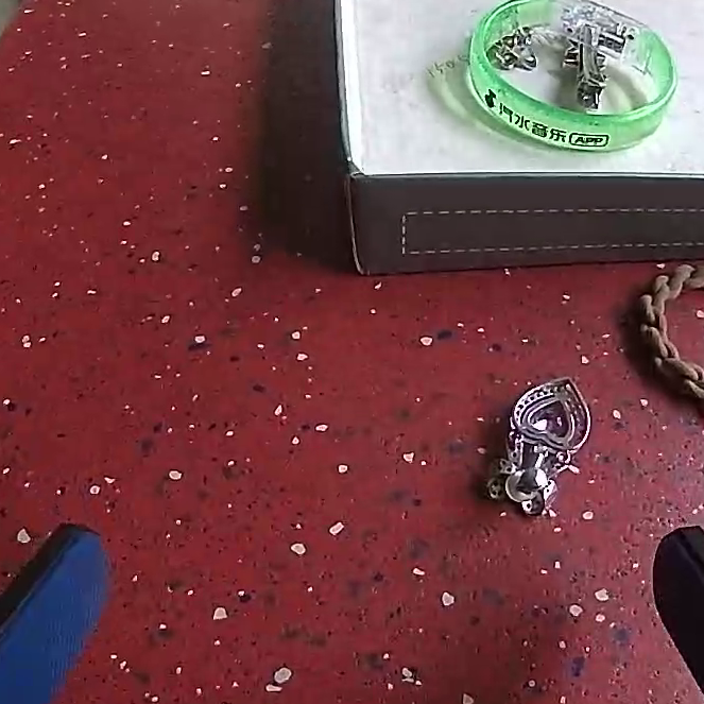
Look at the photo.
A gripper closing on the silver heart pendant @ (533, 445) needs an opening of about 1.7 cm.
In the real scene, the red speckled table @ (161, 360) and the silver heart pendant @ (533, 445) are separated by 9.6 cm, point to point.
Along the camera's viewing axis, the silver heart pendant @ (533, 445) is 14.0 cm out.
The range from the camera to the red speckled table @ (161, 360) is 16.6 cm.
